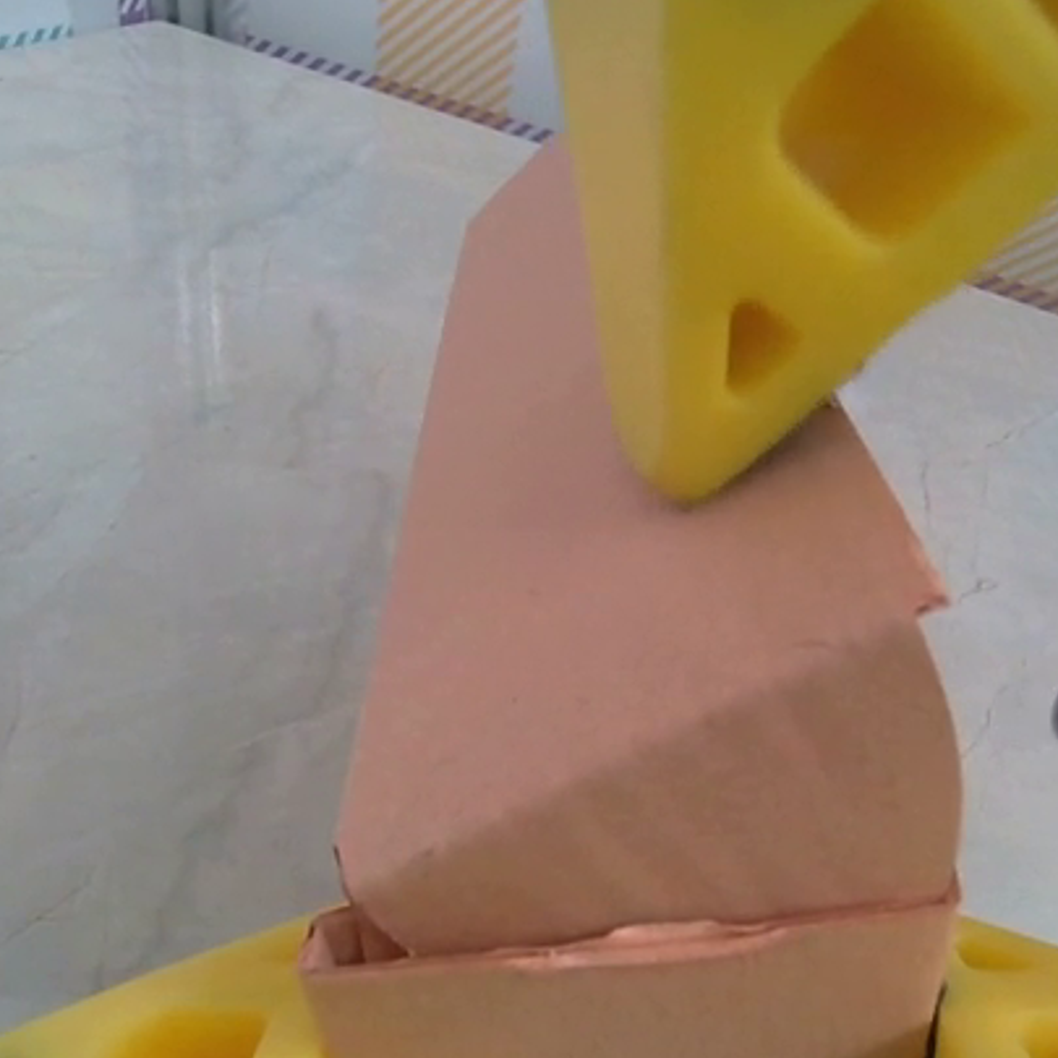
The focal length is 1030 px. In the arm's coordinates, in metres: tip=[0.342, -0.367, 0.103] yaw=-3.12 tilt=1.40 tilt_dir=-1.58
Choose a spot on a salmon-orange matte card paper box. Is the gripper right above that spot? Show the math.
Salmon-orange matte card paper box: at (643, 714)
Where the gripper would land: (647, 963)
Gap right in the image ≈ -0.009 m
Gap up in the image ≈ -0.013 m, after correcting for the viewing angle (in raw pixels, the point is above the landing spot)
Image right, in the arm's axes = (cos(yaw), sin(yaw)) = (cos(-3.12), sin(-3.12)) = (-1.000, -0.022)
Image up, in the arm's axes = (-sin(yaw), cos(yaw)) = (0.022, -1.000)
Move = gap right × image right + gap up × image up = -0.009 × (-1.000, -0.022) + (-0.013) × (0.022, -1.000) = (0.009, 0.013) m
Target = tip + move = (0.342, -0.367) + (0.009, 0.013) = (0.351, -0.354) m
Distance to move = √(0.009² + 0.013²) = 0.016 m
Lined up (within 0.02 m)? 0.016 < 0.02, so yes
